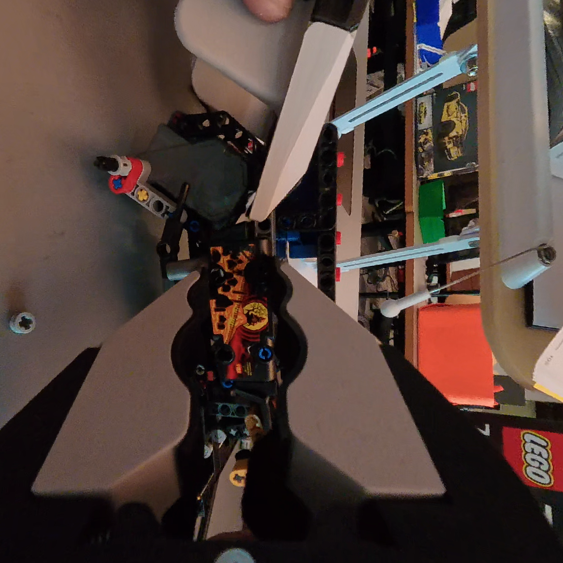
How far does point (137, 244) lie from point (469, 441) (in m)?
0.16

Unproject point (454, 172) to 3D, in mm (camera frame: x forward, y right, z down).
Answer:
(1870, 750, -468)

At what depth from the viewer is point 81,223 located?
15.5cm

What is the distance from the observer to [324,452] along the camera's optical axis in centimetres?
6.8

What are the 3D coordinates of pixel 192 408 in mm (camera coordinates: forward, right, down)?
(74, -18, 26)

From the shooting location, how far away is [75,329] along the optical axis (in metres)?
0.15

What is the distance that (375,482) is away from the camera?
65mm

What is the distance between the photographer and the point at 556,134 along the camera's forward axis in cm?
25.5

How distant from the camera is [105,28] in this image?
0.17m

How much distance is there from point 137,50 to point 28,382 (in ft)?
0.54

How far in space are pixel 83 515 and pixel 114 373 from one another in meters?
0.03

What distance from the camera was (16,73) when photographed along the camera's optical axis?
0.13m

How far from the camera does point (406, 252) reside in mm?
312

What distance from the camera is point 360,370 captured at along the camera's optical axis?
88 millimetres

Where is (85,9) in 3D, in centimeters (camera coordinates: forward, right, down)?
(16.5, -8.5, -11.4)
